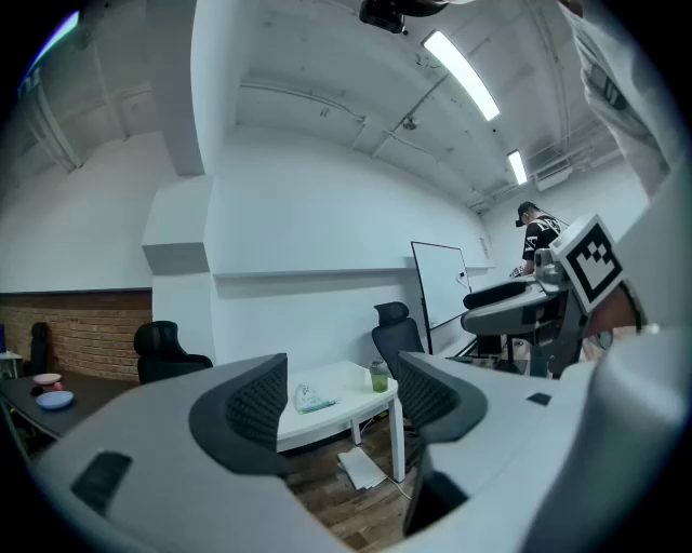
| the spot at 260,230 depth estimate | 104 centimeters |
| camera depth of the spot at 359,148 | 178 centimeters |
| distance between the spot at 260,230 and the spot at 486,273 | 445 centimeters |
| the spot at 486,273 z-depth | 315 centimeters |
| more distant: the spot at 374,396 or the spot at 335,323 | the spot at 335,323 |
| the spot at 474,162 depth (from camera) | 204 centimeters |
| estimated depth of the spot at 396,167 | 213 centimeters |
